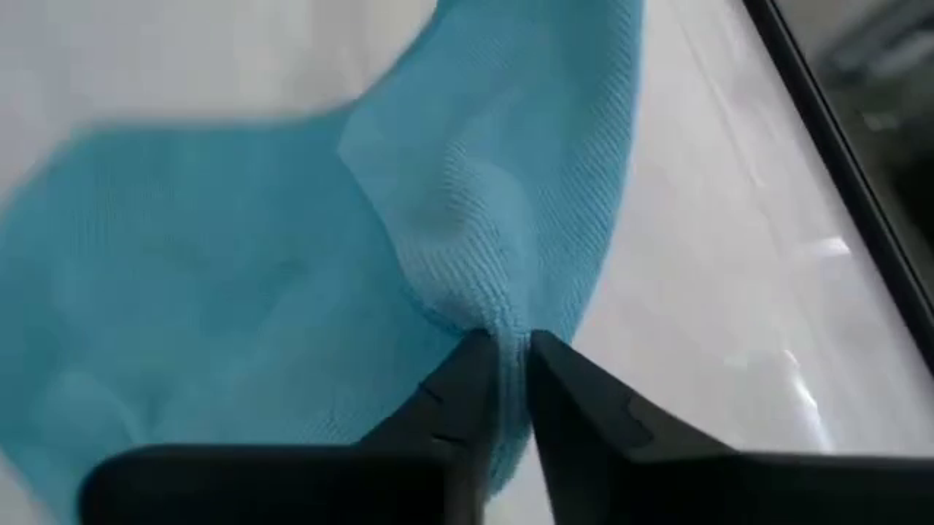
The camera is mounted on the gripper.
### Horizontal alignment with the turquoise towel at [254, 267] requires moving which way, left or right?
Left.

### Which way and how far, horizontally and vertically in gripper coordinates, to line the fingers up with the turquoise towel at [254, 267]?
11.7 centimeters to the left / 2.8 centimeters down.

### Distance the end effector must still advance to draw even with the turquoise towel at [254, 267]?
Roughly 12.3 centimeters.

